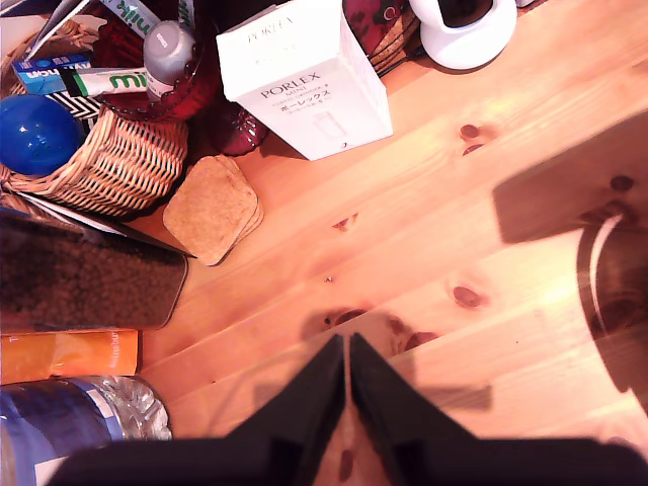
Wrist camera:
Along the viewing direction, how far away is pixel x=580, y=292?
254 millimetres
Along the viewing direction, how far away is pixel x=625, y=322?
243 millimetres
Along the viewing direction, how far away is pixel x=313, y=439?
81 millimetres
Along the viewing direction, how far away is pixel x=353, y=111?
279 millimetres
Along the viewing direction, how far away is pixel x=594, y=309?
250 millimetres
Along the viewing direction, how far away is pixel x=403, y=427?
81 millimetres
